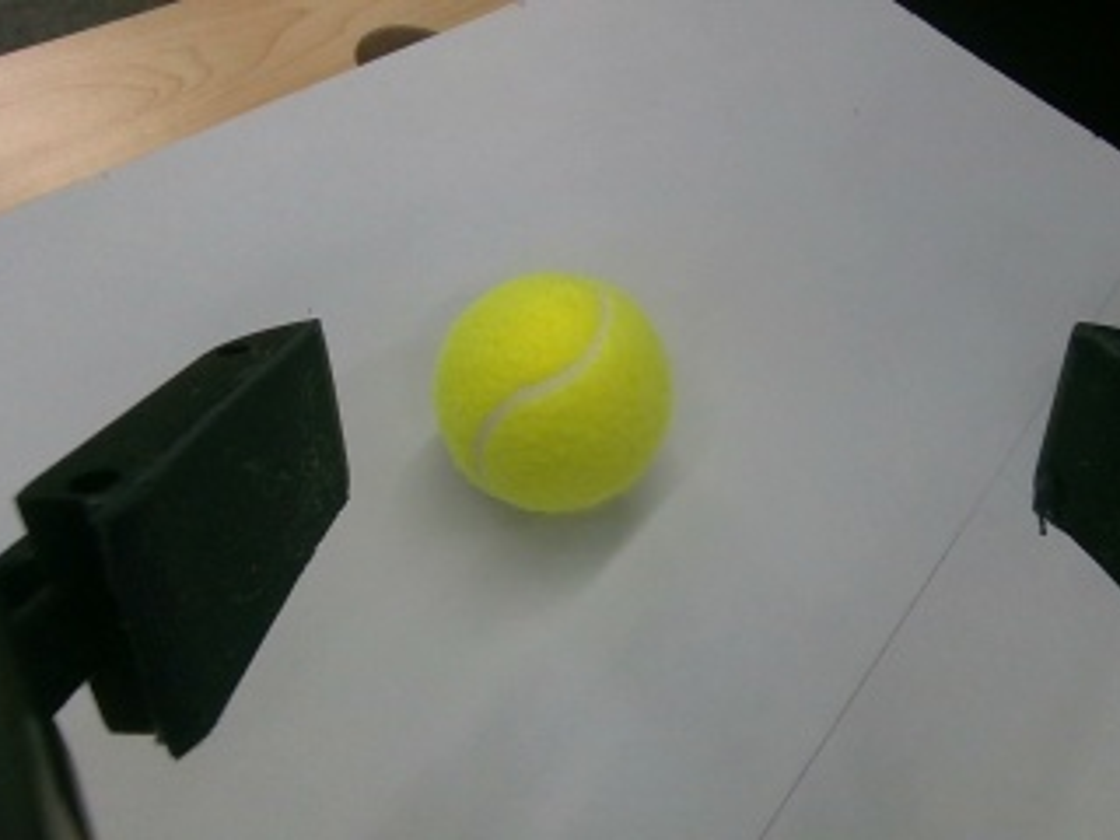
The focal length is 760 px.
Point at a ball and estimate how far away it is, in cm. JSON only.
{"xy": [554, 390], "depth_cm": 18.3}
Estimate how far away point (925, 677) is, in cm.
22.6
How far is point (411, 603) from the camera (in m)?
0.20
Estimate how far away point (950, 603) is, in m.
0.24
